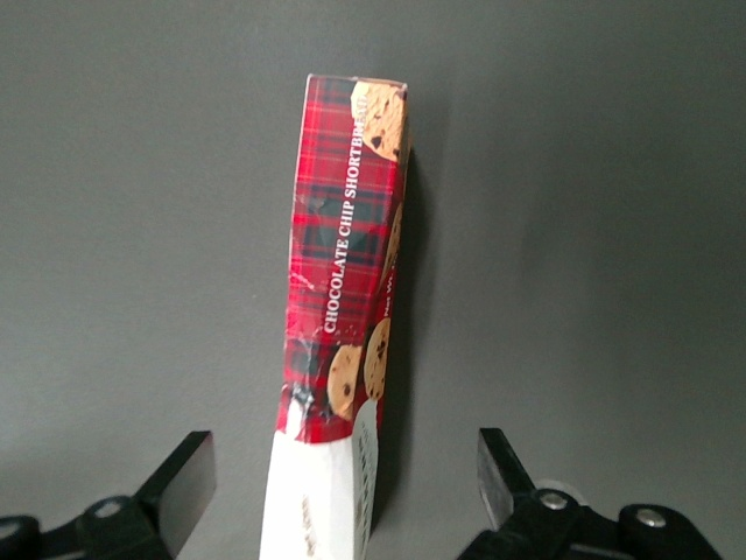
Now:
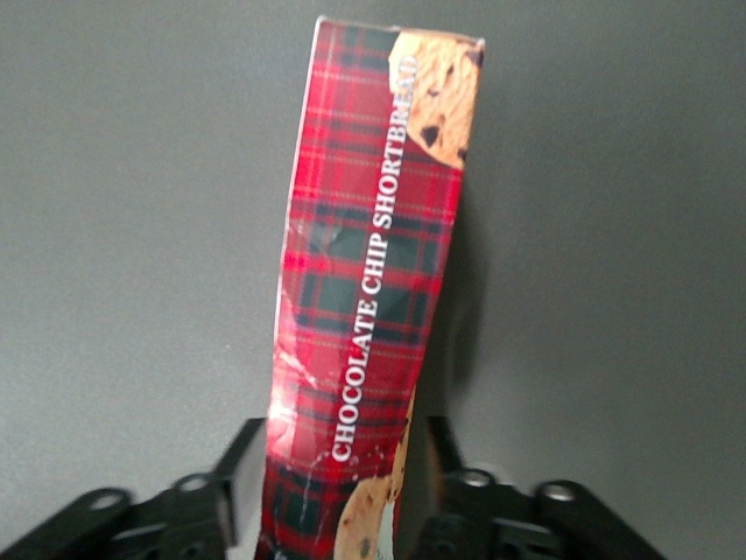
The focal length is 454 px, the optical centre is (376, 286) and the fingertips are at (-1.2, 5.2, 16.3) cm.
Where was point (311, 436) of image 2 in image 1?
[312, 319]
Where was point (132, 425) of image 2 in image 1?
[187, 356]
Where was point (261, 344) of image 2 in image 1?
[278, 293]
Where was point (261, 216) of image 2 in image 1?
[275, 201]
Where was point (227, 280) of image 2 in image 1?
[253, 249]
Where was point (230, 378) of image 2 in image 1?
[256, 319]
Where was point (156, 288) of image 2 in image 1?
[201, 256]
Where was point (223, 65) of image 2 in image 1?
[244, 94]
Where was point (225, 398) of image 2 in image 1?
[254, 333]
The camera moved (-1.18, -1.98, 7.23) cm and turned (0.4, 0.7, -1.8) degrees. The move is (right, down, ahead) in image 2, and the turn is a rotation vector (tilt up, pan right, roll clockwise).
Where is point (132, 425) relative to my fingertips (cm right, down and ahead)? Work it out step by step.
Same point in image 1: (187, 356)
Lens distortion: small
Corrected for the turn = (187, 356) rotated by (-0.4, -0.7, 1.8) degrees = (178, 354)
Shift in y = 354 − 425 = -71 px
Pixels from centre = 354 − 286 = 68 px
Depth = (focal length × move down − pixels from centre × move ahead) / shift = (454 × (-1.98) − 68 × 7.23) / (-71) = (-898.92 − 491.64) / (-71) = -1390.56 / (-71) = 19.6 cm
Right of the camera = (x − centre x) × depth / focal length = (132 − 376) × 19.6 / 454 = -10.5 cm
Down from the camera = (y − centre y) × depth / focal length = (425 − 286) × 19.6 / 454 = 6.0 cm
From the fingertips = (right, down, depth) − fingertips = (-10.5, 6.0, 19.6) − (-1.2, 5.2, 16.3) = (-9.3, 0.8, 3.3) cm
Between the fingers? no
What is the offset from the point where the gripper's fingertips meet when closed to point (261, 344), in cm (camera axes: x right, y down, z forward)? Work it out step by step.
Same point in image 1: (278, 293)
Lens distortion: small
Corrected for the turn = (278, 293) rotated by (-0.4, -0.7, 1.8) degrees = (272, 293)
Shift in y = 293 − 344 = -51 px
Pixels from centre = 293 − 286 = 7 px
Depth = (focal length × move down − pixels from centre × move ahead) / shift = (454 × (-1.98) − 7 × 7.23) / (-51) = (-898.92 − 50.61) / (-51) = -949.53 / (-51) = 18.6 cm
Right of the camera = (x − centre x) × depth / focal length = (261 − 376) × 18.6 / 454 = -4.7 cm
Down from the camera = (y − centre y) × depth / focal length = (344 − 286) × 18.6 / 454 = 2.4 cm
From the fingertips = (right, down, depth) − fingertips = (-4.7, 2.4, 18.6) − (-1.2, 5.2, 16.3) = (-3.5, -2.8, 2.3) cm
Between the fingers? no
